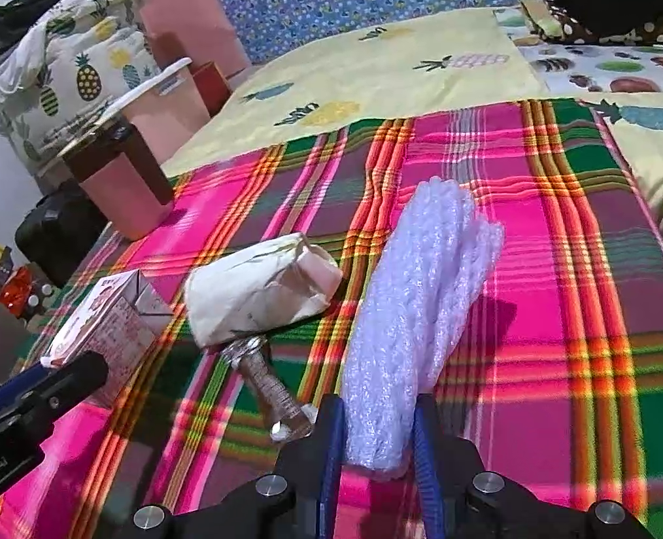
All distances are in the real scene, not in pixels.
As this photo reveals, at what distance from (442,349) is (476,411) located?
41 millimetres

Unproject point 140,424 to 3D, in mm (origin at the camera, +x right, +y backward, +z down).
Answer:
(-120, -216, 92)

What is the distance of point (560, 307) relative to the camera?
168 mm

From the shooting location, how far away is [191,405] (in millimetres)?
213

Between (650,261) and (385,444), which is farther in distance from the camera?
(650,261)

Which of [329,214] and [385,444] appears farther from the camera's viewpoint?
[329,214]

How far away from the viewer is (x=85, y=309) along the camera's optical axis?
0.205 metres

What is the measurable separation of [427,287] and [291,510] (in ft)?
0.303

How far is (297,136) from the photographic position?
25.99 inches

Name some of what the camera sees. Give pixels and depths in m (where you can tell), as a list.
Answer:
- carton (114,326): 0.191 m
- white wrapper (257,287): 0.215 m
- plaid cloth (565,280): 0.177 m
- clear wrapper (271,385)
- foam net (421,300)

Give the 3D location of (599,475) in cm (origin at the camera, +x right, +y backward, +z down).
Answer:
(9.7, -10.9, 7.4)

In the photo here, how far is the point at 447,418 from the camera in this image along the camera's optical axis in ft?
0.500

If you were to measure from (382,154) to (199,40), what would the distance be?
55.37 inches

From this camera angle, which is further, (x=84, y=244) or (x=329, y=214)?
(x=84, y=244)

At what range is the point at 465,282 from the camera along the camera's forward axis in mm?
147

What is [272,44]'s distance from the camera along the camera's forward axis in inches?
51.08

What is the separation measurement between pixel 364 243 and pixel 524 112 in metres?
0.194

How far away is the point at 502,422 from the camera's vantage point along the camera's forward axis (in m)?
0.142
